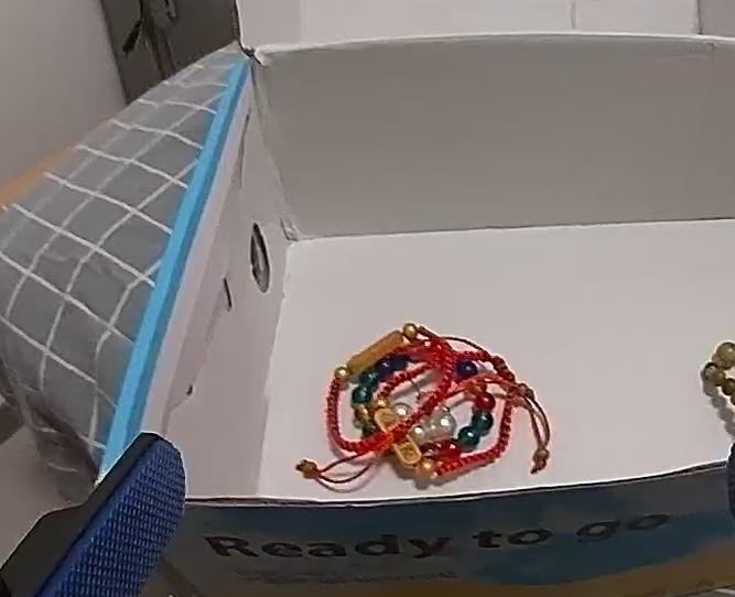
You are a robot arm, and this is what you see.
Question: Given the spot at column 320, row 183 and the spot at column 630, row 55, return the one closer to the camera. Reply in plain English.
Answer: The spot at column 630, row 55 is the nearer one.

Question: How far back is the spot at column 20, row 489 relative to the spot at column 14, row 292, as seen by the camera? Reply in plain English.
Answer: By about 53 centimeters.

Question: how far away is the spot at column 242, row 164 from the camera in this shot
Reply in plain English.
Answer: 30 centimeters.

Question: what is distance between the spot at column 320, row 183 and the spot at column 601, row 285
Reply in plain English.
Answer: That's roughly 16 centimeters.

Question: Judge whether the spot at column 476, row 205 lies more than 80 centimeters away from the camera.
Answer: nope

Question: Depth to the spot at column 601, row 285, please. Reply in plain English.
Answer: The spot at column 601, row 285 sits about 35 centimeters away.

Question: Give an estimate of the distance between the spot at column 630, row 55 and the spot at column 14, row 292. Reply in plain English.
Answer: roughly 40 centimeters

